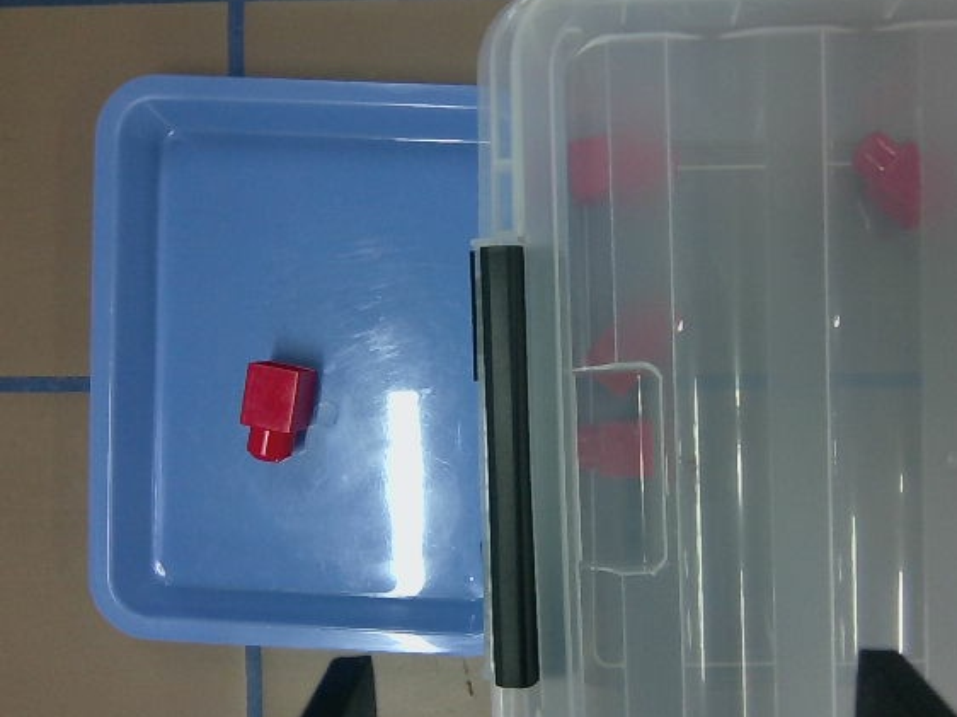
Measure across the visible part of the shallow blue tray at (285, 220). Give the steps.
Actual span: about 33.3 cm
Edge pixels: (286, 80), (286, 644)
Span in pixels = 644 - 80 = 564 px
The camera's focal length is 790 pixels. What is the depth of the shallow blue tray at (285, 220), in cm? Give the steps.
Distance from the camera = focal length * actual span / span in pixels = 790 * 33.3 / 564 = 46.6 cm
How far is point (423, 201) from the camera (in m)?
0.48
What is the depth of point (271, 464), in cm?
49.1
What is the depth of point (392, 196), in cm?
48.1
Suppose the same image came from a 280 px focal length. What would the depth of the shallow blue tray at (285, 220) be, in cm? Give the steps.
Distance from the camera = focal length * actual span / span in pixels = 280 * 33.3 / 564 = 16.5 cm
